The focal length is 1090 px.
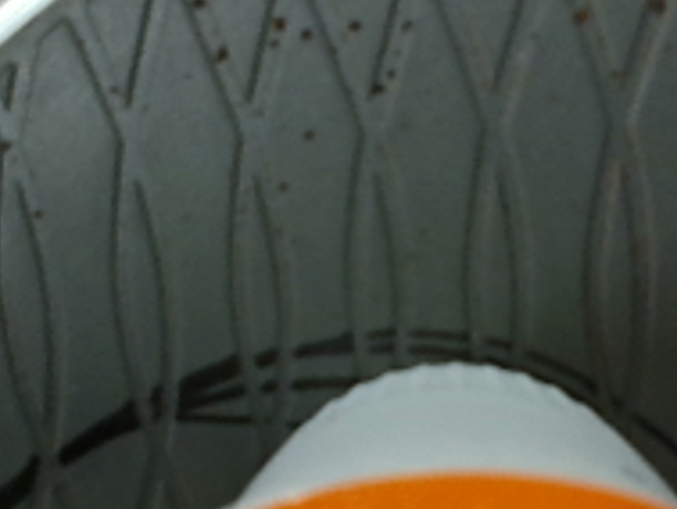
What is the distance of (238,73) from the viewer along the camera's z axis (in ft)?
0.294

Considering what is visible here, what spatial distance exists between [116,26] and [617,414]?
0.052 metres

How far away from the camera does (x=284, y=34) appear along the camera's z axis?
0.089 m

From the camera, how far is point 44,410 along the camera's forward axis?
98 mm

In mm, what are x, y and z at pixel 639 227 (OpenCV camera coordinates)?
(24, -2, 88)

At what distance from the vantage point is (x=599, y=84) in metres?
0.086

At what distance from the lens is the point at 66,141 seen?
0.092m

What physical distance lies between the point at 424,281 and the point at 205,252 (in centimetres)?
1.9

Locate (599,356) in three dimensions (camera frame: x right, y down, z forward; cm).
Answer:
(2.2, 0.8, 9.0)

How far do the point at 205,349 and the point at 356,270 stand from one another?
0.015 m

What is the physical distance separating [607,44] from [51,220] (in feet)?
0.158

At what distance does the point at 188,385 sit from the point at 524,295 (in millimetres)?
30

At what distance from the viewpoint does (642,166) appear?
87 mm

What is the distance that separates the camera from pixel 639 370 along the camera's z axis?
91mm

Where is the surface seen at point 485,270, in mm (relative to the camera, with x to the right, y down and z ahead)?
(12, 1, 91)

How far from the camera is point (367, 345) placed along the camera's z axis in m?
0.093

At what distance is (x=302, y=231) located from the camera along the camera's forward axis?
92 millimetres

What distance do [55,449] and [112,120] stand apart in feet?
0.098
